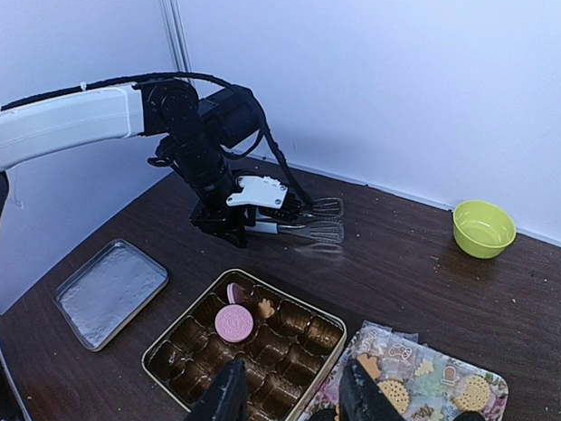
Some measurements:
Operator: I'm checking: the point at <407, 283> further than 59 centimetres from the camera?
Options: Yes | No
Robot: No
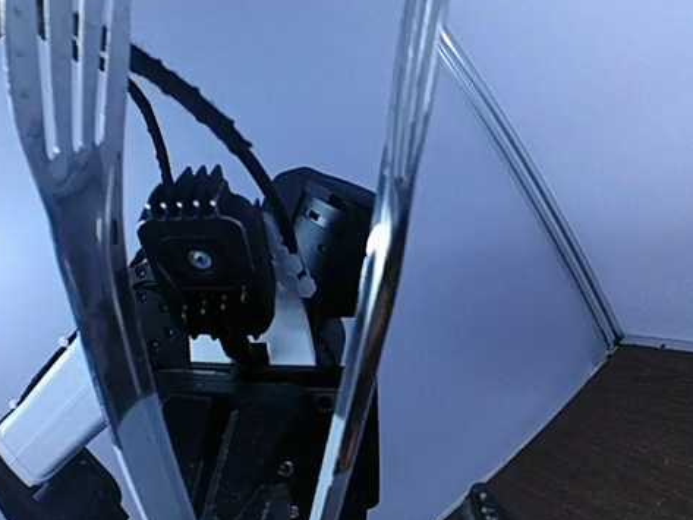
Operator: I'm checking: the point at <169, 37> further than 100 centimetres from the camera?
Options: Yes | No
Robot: No
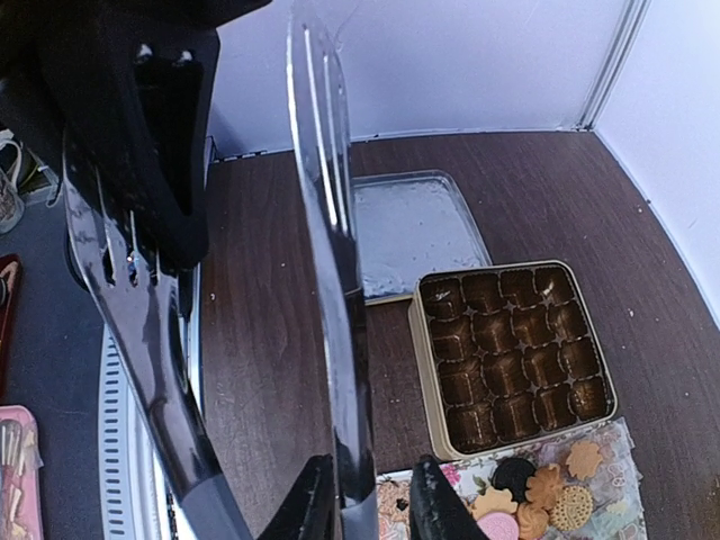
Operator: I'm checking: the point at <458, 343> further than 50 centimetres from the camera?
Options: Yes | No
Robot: No
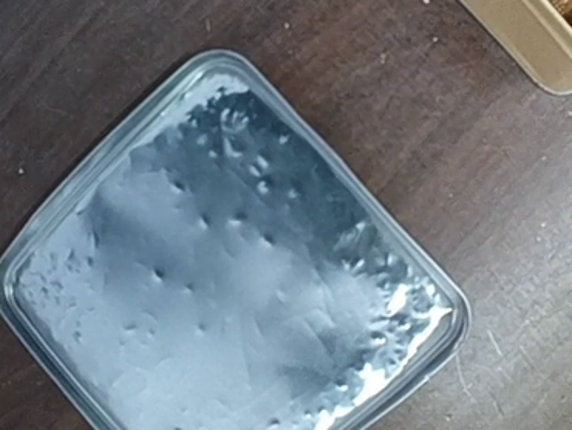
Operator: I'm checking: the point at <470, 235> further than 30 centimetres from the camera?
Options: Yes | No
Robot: No
